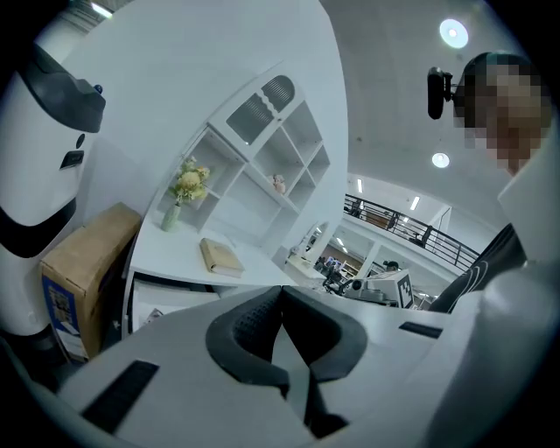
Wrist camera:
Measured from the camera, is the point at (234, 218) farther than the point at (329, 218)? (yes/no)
No
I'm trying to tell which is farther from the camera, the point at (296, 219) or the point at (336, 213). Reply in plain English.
In terms of distance to the camera, between the point at (296, 219) and the point at (336, 213) the larger belongs to the point at (336, 213).
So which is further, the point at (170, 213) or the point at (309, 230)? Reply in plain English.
Out of the point at (170, 213) and the point at (309, 230), the one further from the camera is the point at (309, 230).
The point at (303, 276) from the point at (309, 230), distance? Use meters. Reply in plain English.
The distance separating the point at (303, 276) and the point at (309, 230) is roughly 0.73 meters.
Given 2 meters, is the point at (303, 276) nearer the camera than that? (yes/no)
Yes
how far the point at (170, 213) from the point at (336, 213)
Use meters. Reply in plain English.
The distance from the point at (170, 213) to the point at (336, 213) is 2.66 meters.
